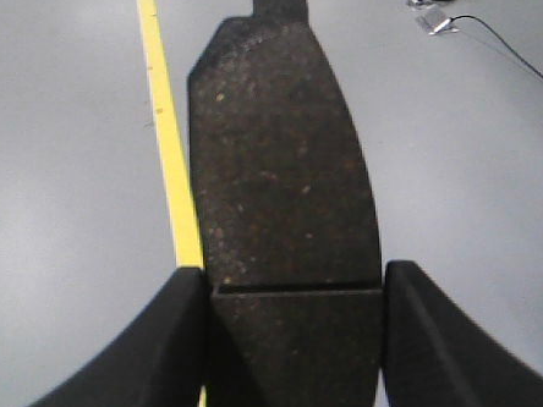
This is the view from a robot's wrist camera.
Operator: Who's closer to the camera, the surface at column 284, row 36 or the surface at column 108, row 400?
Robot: The surface at column 108, row 400.
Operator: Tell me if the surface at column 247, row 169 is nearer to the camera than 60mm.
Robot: Nope.
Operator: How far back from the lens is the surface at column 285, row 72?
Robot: About 105mm.
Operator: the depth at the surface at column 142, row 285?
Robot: About 2042mm.
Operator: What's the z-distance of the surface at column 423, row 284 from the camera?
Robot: About 107mm.
